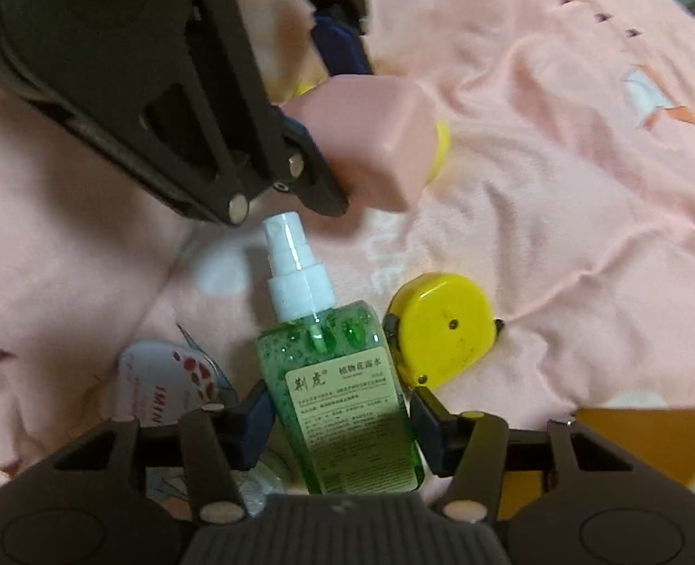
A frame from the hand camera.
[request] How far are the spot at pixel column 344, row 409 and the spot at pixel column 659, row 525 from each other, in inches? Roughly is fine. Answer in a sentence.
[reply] The Euclidean distance from the spot at pixel column 344, row 409 to the spot at pixel column 659, row 525 measures 4 inches.
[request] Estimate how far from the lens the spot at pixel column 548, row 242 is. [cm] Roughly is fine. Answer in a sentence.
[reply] The distance between the lens and the spot at pixel column 548, row 242 is 20 centimetres.
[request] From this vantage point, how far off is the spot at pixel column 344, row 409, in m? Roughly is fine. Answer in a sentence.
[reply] The distance from the camera to the spot at pixel column 344, row 409 is 0.12 metres.
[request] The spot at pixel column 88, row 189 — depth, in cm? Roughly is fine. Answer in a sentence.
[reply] The distance between the lens and the spot at pixel column 88, row 189 is 13 centimetres.
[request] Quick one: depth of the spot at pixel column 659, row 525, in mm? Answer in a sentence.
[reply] The spot at pixel column 659, row 525 sits 41 millimetres from the camera.
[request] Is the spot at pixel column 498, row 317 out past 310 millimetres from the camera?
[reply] nope
